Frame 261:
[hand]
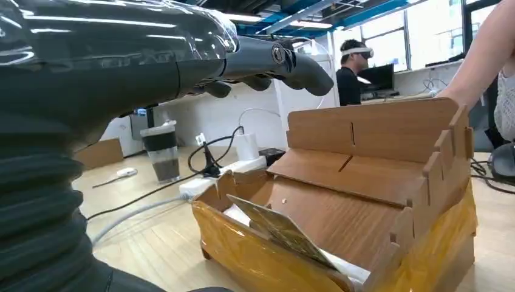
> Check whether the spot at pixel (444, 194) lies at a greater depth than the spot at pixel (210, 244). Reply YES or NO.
NO
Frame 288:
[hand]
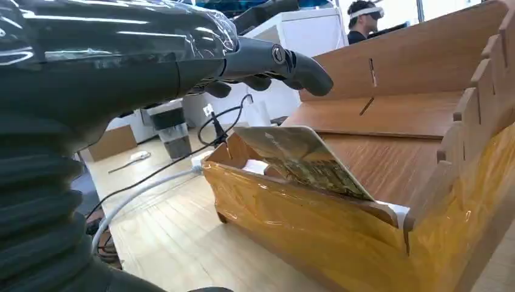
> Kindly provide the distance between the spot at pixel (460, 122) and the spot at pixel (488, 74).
roughly 4.1 cm
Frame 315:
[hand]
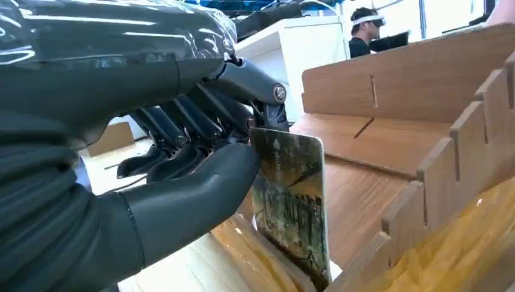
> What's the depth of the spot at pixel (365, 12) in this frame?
roughly 174.3 cm
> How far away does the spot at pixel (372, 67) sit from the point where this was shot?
roughly 23.6 cm
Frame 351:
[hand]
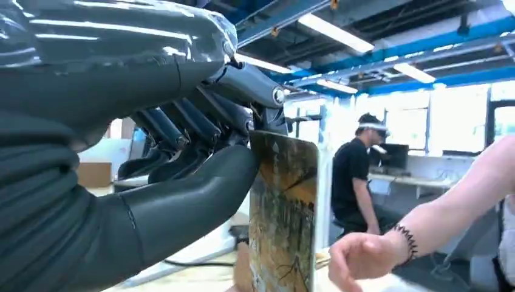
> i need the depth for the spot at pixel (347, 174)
roughly 179.3 cm
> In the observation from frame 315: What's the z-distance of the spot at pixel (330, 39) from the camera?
roughly 53.2 cm
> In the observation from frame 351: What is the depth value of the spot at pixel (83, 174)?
roughly 116.4 cm
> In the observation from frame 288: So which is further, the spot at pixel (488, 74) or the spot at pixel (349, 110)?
the spot at pixel (349, 110)
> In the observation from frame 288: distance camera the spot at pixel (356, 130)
roughly 22.6 cm
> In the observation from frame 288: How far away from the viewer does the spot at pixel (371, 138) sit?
roughly 21.6 cm
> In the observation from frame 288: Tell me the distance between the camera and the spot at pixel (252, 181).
roughly 18.3 cm
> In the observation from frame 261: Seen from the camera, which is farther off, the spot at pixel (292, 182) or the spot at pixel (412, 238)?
the spot at pixel (292, 182)
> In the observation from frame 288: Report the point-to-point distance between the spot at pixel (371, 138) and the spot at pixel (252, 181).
roughly 10.7 cm
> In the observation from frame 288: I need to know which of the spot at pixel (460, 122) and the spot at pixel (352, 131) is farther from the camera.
the spot at pixel (352, 131)
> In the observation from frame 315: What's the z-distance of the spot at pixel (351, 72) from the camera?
roughly 25.5 cm
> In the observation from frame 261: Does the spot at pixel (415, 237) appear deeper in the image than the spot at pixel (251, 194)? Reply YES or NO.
NO
